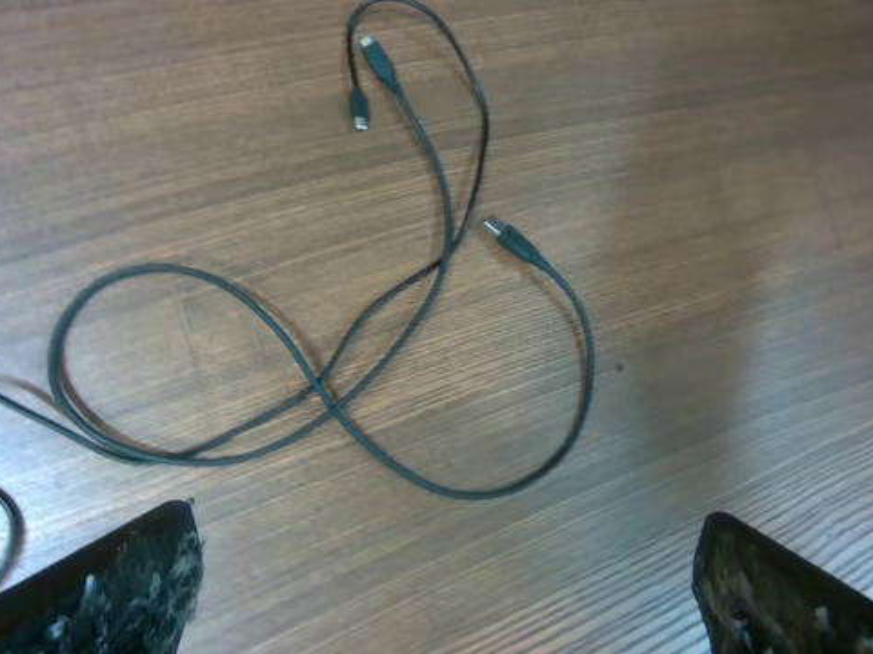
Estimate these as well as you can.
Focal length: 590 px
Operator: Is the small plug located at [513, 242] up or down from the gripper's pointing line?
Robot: down
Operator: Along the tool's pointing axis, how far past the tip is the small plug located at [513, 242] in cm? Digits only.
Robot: 29.3
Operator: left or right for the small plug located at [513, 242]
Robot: right
